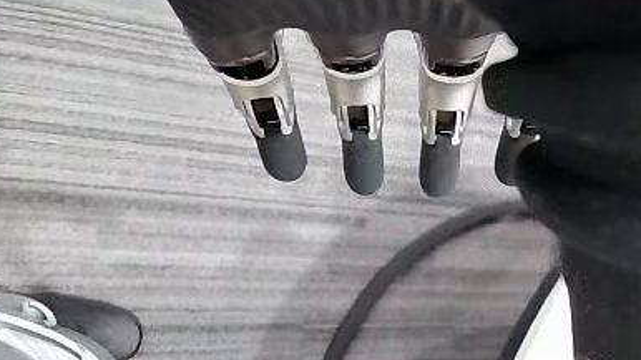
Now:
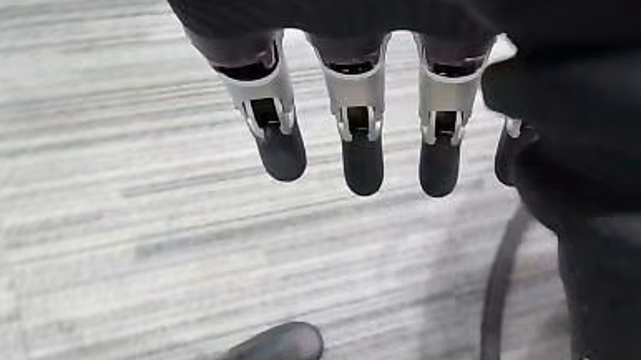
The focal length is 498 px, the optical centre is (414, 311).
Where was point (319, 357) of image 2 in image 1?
[129, 357]
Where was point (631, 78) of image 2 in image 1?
on the gripper
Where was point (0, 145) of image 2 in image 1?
out of view
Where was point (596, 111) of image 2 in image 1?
on the gripper
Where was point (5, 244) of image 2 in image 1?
out of view
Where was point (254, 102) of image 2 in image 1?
on the gripper
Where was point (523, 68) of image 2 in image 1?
on the gripper
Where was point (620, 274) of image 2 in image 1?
on the gripper
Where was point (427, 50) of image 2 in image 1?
on the gripper
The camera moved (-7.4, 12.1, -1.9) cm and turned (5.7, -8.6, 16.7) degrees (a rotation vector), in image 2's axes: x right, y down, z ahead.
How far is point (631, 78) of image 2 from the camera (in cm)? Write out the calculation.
Same point in image 1: it moves with the camera, so can't triangulate
Estimated depth ≈ 5.1 cm
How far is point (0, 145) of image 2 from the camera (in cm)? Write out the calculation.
Same point in image 1: out of view, so can't triangulate
Estimated depth ≈ 52.5 cm
